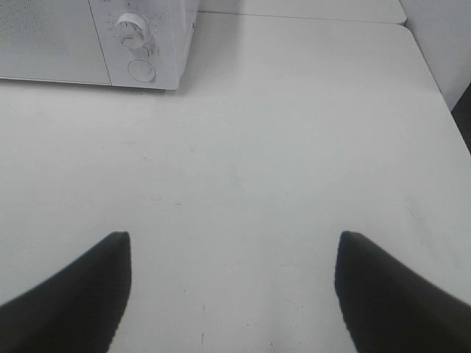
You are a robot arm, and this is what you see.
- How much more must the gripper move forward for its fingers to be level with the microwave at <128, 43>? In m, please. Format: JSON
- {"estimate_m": 0.368}
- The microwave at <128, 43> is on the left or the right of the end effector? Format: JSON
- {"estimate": "left"}
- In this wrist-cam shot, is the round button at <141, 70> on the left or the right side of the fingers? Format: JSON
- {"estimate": "left"}
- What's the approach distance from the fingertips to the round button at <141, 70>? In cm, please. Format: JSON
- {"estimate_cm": 40.7}
